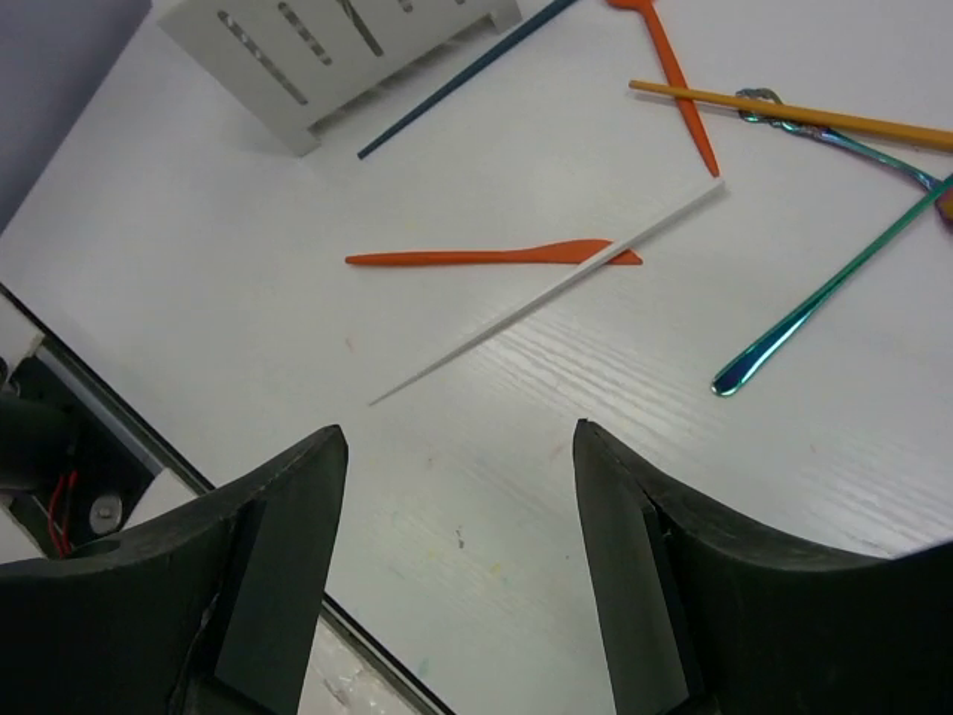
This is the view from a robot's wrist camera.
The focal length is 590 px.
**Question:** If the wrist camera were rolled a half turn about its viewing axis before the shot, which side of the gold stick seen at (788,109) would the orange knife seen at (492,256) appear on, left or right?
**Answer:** Right

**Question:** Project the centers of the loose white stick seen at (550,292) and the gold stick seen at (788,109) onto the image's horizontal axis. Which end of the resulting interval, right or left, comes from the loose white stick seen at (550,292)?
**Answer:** Left

